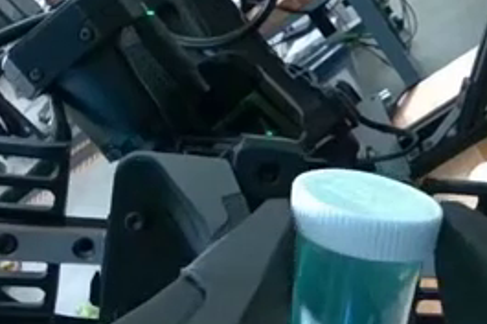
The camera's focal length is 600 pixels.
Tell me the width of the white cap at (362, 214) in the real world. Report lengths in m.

0.025 m or so.

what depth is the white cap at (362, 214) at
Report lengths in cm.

Maybe 9.6 cm.

